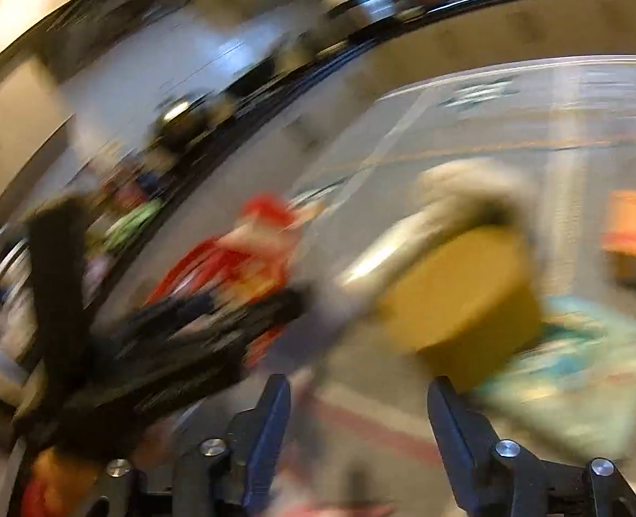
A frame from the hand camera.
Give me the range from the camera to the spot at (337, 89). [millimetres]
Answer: 1266
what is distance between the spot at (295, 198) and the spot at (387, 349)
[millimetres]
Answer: 273
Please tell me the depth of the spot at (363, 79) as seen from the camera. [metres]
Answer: 1.349
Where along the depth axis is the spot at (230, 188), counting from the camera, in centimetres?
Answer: 102.1
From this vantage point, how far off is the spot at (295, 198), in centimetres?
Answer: 41.0
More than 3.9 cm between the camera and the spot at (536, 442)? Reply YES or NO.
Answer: YES
